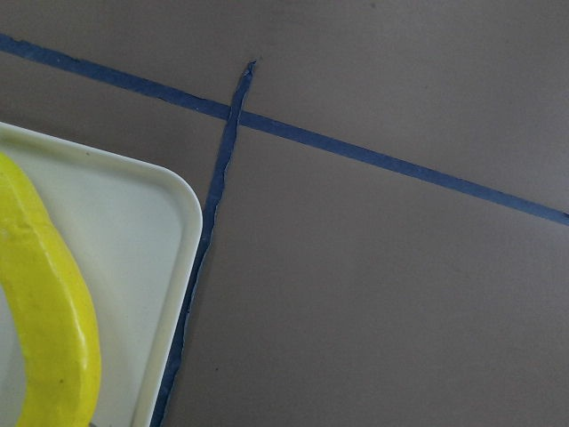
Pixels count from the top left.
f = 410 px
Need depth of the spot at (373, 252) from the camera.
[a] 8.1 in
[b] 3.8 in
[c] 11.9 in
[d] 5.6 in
[c] 11.9 in
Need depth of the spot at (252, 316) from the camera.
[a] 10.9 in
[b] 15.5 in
[a] 10.9 in
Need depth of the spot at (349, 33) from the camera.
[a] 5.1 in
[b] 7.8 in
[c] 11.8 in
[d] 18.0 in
[c] 11.8 in
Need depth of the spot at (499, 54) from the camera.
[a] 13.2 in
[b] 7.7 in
[a] 13.2 in
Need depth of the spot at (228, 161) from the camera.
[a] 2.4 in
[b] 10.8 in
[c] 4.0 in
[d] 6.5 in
[b] 10.8 in
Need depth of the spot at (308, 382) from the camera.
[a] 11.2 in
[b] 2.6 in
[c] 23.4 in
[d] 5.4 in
[a] 11.2 in
